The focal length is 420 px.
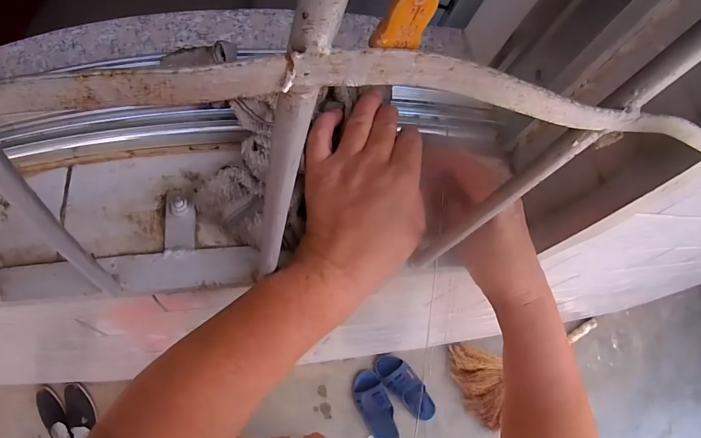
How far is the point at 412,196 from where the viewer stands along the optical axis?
0.904ft

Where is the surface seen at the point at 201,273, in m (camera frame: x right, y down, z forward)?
(-0.107, 0.036, 0.284)

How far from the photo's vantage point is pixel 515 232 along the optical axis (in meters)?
0.278

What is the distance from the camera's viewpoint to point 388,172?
0.273 m

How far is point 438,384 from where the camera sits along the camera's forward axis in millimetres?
1290

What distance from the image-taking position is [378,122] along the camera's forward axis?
297mm

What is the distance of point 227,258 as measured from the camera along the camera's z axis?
0.293 meters

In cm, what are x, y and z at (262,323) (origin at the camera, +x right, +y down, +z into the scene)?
(-5.6, 6.4, 25.1)

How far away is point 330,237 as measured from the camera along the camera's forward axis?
0.896ft

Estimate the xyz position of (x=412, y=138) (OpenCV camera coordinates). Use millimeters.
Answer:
(44, -58, 296)

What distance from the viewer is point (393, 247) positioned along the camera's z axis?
275mm

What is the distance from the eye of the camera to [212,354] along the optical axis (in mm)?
240
